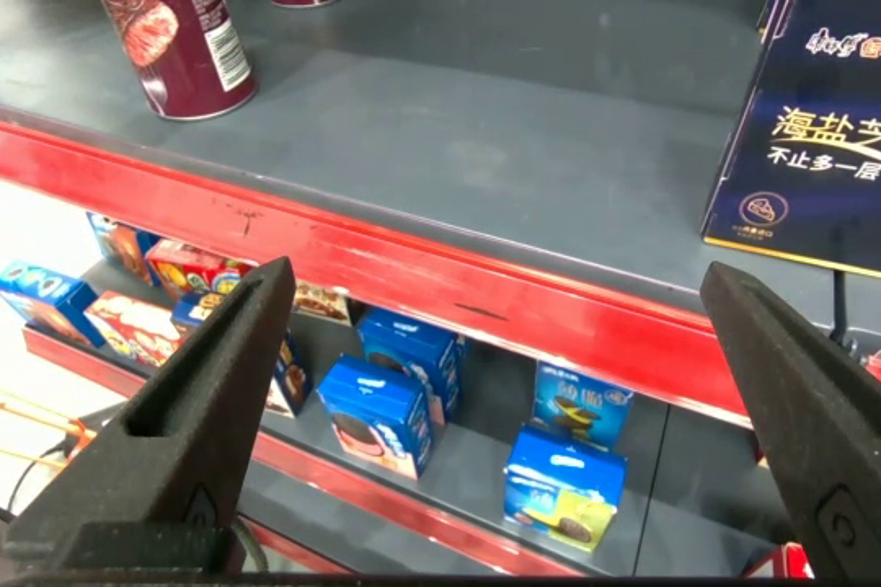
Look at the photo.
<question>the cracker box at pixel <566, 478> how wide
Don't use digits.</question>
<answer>Four inches</answer>
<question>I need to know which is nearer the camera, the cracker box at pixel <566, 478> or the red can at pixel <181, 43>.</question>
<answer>The red can</answer>
